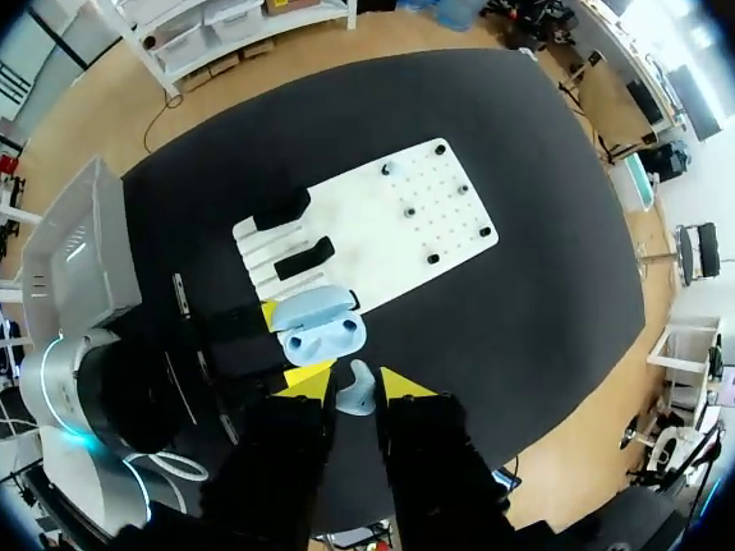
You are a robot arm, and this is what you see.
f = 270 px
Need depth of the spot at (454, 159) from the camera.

The scene depth at the spot at (454, 159) is 12.6 inches.

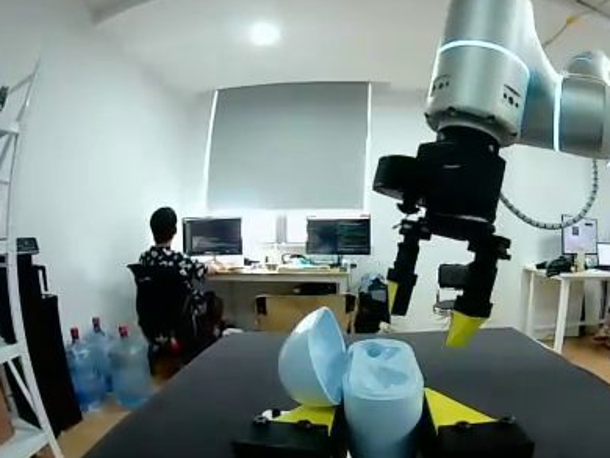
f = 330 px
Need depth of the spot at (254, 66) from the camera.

The scene depth at the spot at (254, 66) is 107.8 inches.

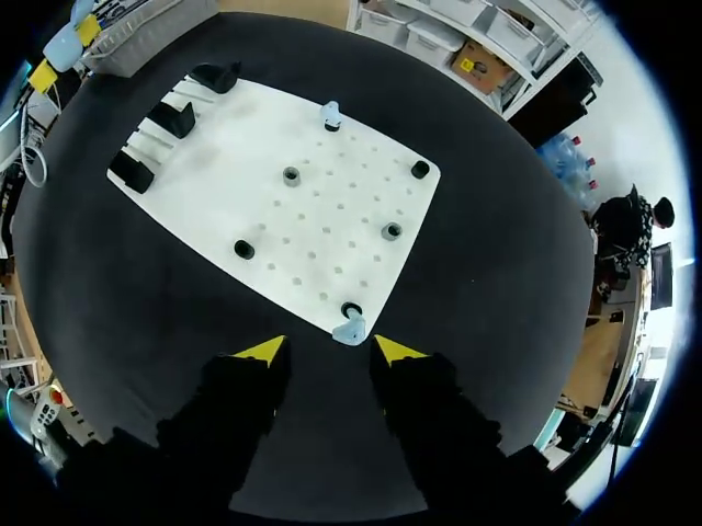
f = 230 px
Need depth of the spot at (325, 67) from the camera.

The scene depth at the spot at (325, 67) is 7.6 inches.

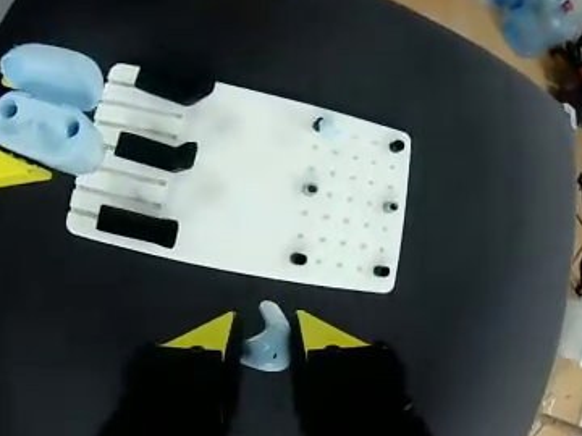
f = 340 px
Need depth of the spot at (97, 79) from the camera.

The scene depth at the spot at (97, 79) is 3.9 inches.

